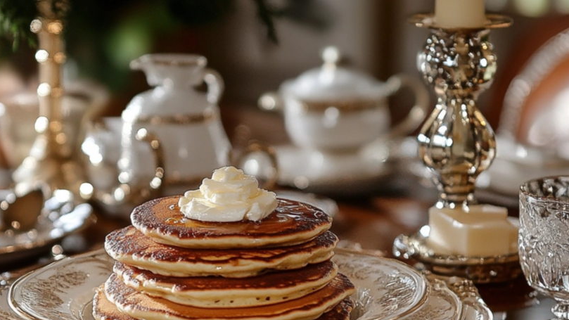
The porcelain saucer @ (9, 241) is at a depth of 0.997 m.
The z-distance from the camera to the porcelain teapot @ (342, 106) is 1.276 m.
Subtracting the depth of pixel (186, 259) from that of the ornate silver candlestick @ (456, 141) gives 0.219 m.
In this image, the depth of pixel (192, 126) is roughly 1.090 m.
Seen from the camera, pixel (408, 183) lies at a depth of 1.204 m.
